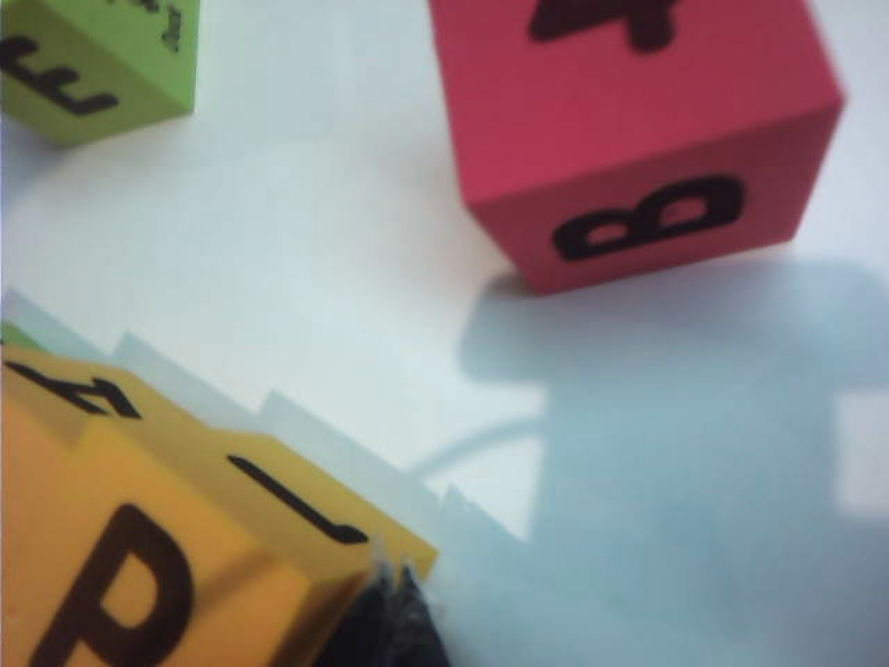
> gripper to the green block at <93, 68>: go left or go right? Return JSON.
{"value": "left"}
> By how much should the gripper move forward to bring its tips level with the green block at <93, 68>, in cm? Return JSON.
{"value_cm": 11.3}
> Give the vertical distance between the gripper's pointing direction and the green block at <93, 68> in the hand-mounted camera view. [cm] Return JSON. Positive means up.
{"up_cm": 5.4}
